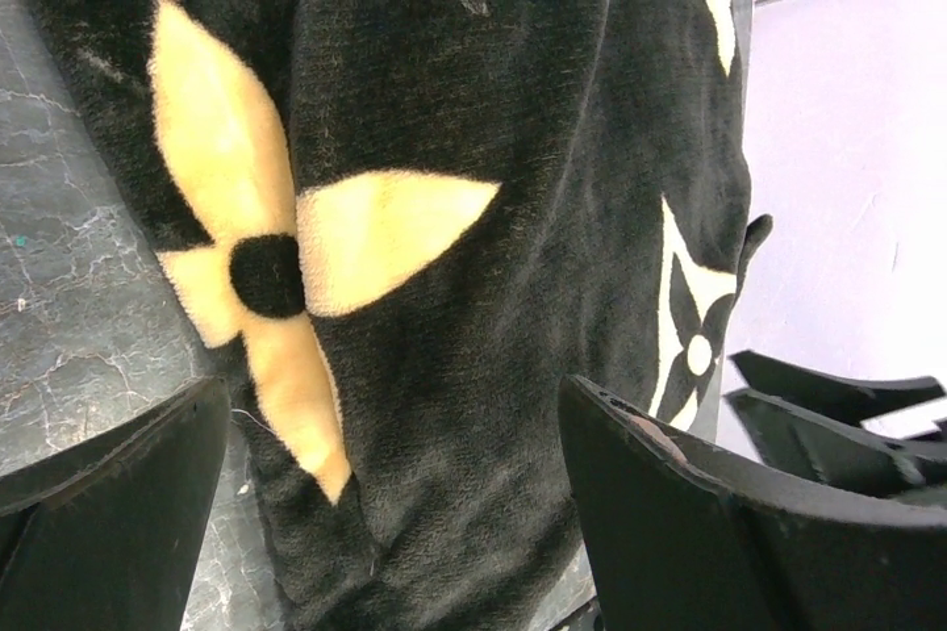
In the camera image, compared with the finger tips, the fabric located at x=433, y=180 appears higher.
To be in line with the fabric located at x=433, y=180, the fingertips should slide 1.3 cm to the right.
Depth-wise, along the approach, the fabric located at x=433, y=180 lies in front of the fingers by 6.6 cm.
